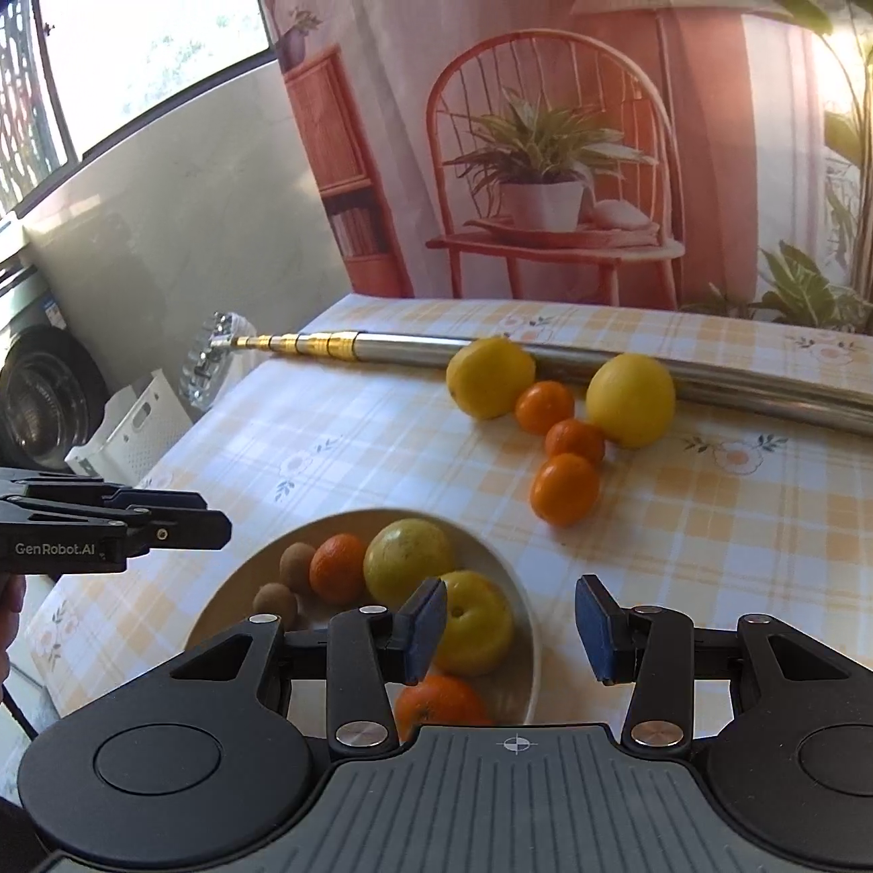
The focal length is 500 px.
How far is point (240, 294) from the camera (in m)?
1.18
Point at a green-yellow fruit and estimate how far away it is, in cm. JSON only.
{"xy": [408, 553], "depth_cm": 22.9}
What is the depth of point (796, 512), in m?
0.25
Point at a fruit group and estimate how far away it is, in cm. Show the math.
Pixel: (632, 392)
Edge pixels: (600, 367), (665, 430)
Apparent span = √((665 - 600)² + (430 - 367)²) = 91 px
Actual span ≈ 5.5 cm
Depth = focal length × actual span / apparent span = 500 × 5.5 / 91 = 30.2 cm
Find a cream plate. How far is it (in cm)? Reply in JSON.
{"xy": [509, 689], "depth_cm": 19.4}
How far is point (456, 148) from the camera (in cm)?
69.4
